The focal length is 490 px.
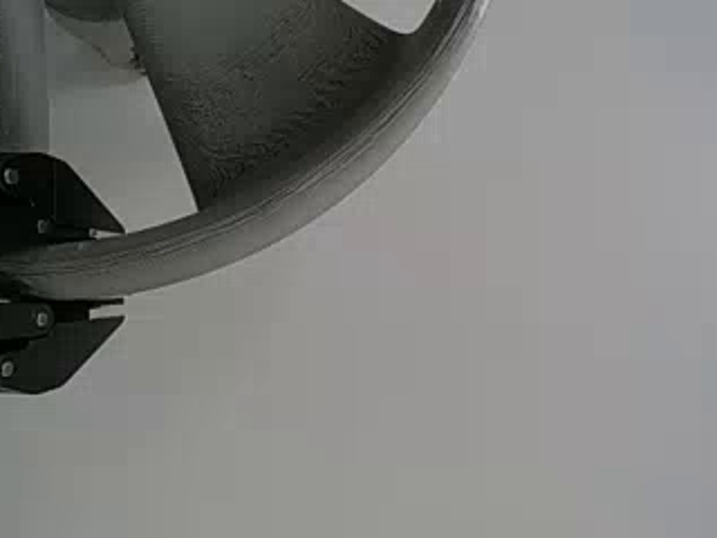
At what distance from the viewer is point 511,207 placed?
291mm

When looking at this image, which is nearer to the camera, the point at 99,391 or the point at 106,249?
the point at 106,249

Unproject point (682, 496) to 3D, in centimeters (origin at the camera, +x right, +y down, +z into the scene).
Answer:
(18.8, 13.3, 29.5)

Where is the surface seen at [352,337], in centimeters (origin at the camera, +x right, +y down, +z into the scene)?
(-0.4, 3.8, 27.0)

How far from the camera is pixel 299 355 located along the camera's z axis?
0.866 feet

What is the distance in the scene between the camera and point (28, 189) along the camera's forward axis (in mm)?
109

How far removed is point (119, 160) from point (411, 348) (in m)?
0.19

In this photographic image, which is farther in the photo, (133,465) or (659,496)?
(659,496)

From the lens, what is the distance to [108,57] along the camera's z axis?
0.24 m

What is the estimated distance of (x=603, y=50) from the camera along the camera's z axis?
0.31 meters

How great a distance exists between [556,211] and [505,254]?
0.04 meters

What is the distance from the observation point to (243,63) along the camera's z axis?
0.444ft

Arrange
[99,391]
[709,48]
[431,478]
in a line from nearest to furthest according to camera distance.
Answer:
[99,391] < [431,478] < [709,48]

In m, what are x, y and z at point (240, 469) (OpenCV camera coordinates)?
(-0.063, 0.108, 0.254)

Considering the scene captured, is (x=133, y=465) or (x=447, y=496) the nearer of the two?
(x=133, y=465)

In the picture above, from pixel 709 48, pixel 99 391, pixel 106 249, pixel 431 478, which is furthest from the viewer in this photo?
pixel 709 48

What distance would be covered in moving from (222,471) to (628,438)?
233 millimetres

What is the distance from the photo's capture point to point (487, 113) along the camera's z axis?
0.961 feet

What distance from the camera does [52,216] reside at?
11.3 centimetres

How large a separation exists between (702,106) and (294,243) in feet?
0.88

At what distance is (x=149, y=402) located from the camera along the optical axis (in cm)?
24.9

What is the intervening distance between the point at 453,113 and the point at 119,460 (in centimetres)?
26.9
